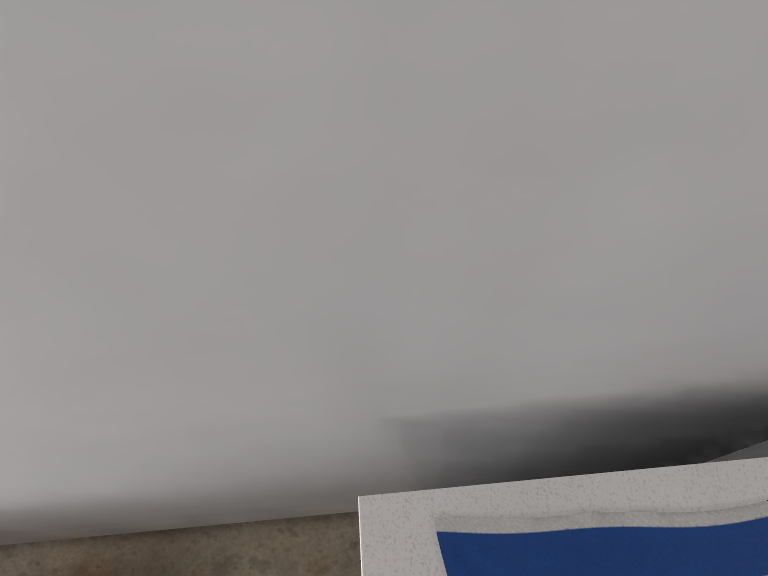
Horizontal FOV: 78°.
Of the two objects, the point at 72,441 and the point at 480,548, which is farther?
the point at 72,441

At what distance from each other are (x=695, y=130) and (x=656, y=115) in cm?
2.0

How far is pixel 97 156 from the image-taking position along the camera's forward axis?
0.511 feet

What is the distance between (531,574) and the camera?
38.1 cm

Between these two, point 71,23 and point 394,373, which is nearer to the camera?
point 71,23

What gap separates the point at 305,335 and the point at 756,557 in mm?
399

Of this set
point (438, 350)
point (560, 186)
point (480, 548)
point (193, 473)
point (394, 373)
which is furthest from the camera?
point (193, 473)

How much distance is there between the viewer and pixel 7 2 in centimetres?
11.3

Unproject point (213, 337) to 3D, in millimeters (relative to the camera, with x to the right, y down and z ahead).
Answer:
(-102, 29, 280)

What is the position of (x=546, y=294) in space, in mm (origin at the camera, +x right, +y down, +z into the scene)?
(92, 4, 265)

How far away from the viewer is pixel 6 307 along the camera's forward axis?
233mm

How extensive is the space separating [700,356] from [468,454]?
1.205 ft

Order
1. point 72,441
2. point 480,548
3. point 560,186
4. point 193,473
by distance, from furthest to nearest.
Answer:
1. point 193,473
2. point 72,441
3. point 480,548
4. point 560,186

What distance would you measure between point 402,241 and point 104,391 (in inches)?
10.54

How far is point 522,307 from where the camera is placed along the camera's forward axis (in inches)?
10.91

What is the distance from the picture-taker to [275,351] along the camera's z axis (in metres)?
0.30

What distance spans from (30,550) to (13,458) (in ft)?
3.65

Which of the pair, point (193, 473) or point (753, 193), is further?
point (193, 473)

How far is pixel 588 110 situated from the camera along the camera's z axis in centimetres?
15.5

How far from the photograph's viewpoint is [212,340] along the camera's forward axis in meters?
0.28

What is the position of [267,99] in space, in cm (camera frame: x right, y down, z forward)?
(-3.5, -5.7, 14.2)

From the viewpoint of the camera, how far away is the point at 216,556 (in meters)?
1.23

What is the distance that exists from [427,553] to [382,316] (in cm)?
24.4
